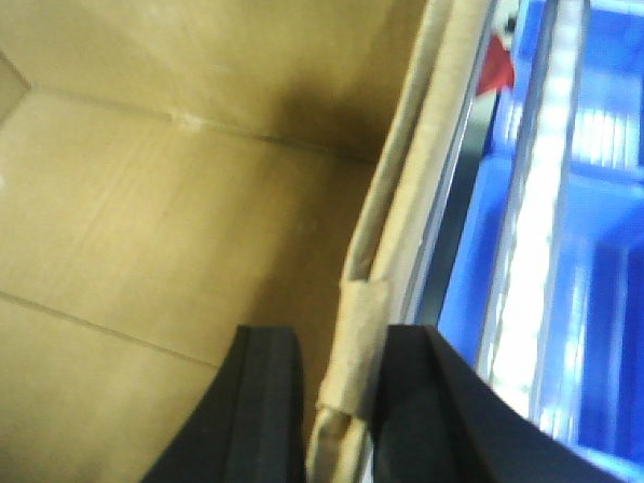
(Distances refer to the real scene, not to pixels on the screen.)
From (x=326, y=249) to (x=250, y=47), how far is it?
12.7cm

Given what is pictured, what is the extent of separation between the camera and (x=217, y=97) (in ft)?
1.076

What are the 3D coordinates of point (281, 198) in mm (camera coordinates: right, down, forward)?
(-26, -27, 335)

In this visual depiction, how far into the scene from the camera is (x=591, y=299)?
0.872 m

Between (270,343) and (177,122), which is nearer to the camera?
(270,343)

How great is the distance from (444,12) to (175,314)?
0.785 ft

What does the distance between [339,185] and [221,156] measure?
0.266 ft

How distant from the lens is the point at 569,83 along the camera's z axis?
0.481 metres

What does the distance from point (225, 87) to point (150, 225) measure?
9.9 cm

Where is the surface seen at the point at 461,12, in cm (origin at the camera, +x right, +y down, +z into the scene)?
(3.3, -5.4, 12.5)

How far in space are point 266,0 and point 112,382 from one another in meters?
0.218

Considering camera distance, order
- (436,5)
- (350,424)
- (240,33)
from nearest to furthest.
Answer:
(350,424) < (436,5) < (240,33)

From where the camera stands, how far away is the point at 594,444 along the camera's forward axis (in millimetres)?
805

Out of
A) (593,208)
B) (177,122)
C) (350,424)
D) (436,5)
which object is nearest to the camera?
(350,424)

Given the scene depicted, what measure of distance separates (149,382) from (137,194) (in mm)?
123

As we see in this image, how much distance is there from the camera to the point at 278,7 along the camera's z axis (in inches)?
10.07

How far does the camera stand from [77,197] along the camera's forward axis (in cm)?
35.4

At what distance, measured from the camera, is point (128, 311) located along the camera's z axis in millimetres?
316

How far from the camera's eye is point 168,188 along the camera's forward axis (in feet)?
1.145

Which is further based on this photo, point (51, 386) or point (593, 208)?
point (593, 208)

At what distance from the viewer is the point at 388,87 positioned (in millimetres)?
285

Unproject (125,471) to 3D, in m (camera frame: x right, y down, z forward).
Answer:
(-0.103, 0.121, 0.289)
